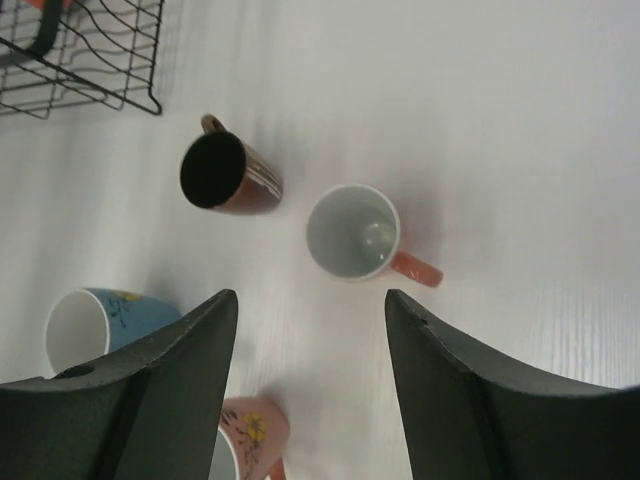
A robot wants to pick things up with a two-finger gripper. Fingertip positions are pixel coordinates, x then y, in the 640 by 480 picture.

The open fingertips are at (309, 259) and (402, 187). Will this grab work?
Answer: Yes

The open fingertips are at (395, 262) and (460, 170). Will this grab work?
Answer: No

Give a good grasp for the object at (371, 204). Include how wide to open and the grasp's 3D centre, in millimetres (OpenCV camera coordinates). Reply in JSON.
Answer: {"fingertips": [[336, 291], [389, 183]], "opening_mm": 89, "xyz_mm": [32, -4, 291]}

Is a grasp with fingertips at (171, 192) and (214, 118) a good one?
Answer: No

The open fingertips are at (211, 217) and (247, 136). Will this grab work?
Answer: Yes

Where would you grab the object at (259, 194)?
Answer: [[212, 224], [254, 132]]

